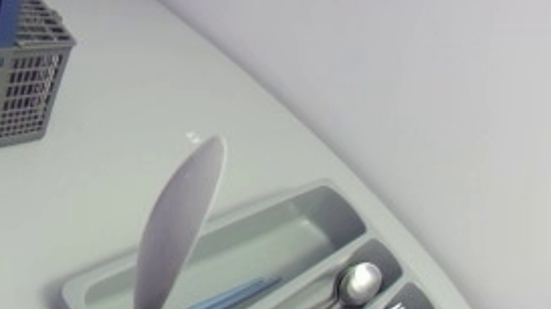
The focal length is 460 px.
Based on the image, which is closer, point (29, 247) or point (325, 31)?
point (29, 247)

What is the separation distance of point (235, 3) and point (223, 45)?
87 millimetres

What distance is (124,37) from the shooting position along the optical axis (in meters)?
0.70

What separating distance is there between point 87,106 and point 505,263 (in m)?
0.64

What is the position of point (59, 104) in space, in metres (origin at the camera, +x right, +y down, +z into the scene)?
(-0.244, -0.063, 0.485)

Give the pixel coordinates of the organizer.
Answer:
(128, 283)

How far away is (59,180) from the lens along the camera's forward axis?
0.40 meters

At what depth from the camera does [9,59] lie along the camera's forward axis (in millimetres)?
324

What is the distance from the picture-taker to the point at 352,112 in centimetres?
75.3

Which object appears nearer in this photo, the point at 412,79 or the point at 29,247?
the point at 29,247

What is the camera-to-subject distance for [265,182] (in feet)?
1.91

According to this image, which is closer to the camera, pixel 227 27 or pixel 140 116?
pixel 140 116

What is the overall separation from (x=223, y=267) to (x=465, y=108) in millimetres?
445

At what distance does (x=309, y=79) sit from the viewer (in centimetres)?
78.3

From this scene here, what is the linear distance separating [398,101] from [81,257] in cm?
53.3

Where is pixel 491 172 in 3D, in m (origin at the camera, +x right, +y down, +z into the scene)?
(0.332, 0.017, 0.644)

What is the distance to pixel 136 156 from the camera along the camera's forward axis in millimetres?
486

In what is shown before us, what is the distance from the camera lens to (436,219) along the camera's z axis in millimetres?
703
